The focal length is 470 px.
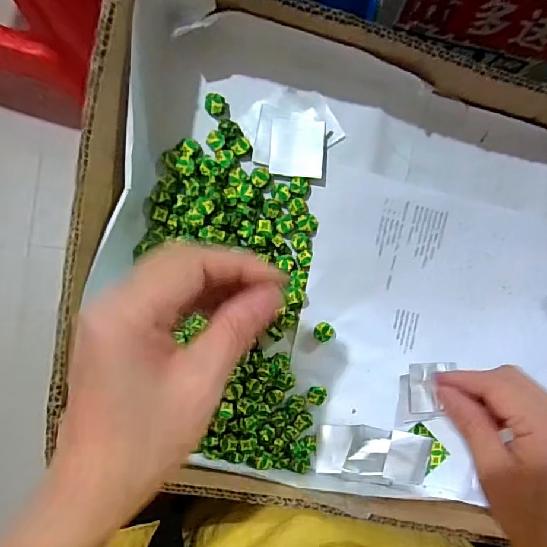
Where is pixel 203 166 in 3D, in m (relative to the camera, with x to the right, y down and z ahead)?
(-0.042, -0.066, 0.318)

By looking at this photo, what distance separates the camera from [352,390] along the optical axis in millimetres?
319

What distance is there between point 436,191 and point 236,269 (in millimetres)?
178

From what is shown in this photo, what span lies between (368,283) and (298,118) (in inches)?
4.55

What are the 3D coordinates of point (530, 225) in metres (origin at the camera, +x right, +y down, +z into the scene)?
(0.185, -0.036, 0.319)

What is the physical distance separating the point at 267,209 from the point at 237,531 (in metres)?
0.204

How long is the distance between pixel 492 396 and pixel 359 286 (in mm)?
118

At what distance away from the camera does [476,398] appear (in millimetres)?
243

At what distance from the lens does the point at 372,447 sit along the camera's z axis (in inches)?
12.38

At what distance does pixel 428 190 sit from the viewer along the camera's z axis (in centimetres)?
32.1

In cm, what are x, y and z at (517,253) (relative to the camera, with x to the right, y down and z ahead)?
(17.6, -1.5, 31.7)

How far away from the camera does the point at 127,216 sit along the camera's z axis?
0.983ft

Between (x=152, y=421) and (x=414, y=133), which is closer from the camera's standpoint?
(x=152, y=421)

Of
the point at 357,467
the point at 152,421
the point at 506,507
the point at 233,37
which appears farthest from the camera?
the point at 233,37

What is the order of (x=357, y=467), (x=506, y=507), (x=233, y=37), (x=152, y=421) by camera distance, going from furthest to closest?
(x=233, y=37), (x=357, y=467), (x=506, y=507), (x=152, y=421)

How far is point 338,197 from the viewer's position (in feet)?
1.034

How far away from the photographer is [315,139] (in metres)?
0.313

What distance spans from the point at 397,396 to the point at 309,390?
0.066 metres

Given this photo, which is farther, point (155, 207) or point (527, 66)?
point (527, 66)

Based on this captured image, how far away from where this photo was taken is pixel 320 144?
313mm

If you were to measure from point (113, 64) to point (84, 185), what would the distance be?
0.210ft

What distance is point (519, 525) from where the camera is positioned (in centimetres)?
21.2

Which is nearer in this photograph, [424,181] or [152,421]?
[152,421]
